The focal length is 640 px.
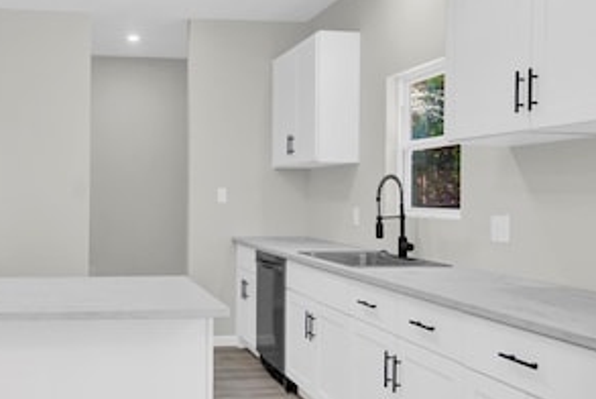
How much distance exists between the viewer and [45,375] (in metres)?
1.87

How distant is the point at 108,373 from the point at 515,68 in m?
1.80

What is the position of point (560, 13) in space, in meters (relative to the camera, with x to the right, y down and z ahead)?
(0.84, -0.62, 2.34)

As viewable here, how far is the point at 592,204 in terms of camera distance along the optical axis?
8.74ft

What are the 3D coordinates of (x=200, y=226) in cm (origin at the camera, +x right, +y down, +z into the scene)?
(-82, 22, 521)

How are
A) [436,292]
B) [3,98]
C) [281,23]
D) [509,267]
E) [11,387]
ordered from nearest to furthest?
1. [11,387]
2. [436,292]
3. [509,267]
4. [3,98]
5. [281,23]

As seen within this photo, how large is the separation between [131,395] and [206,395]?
0.24 meters

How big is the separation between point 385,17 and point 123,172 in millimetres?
3486

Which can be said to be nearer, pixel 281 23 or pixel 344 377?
pixel 344 377

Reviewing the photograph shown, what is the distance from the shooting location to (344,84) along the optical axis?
14.8 feet

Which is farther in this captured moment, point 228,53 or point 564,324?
point 228,53

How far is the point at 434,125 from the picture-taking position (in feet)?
12.9

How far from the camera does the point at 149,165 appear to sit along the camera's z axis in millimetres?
6681

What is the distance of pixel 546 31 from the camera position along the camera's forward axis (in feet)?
7.87

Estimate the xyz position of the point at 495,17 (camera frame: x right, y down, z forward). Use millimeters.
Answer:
(722, -696, 2628)

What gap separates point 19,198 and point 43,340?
316 cm

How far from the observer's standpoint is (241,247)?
5104 mm

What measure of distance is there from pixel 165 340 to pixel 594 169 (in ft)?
5.66

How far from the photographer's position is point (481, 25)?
270 centimetres

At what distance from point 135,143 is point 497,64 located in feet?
15.4

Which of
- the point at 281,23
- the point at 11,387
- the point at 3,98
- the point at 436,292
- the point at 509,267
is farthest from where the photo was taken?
the point at 281,23

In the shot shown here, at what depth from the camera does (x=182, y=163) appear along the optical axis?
6838mm

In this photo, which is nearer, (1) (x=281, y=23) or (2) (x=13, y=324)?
(2) (x=13, y=324)
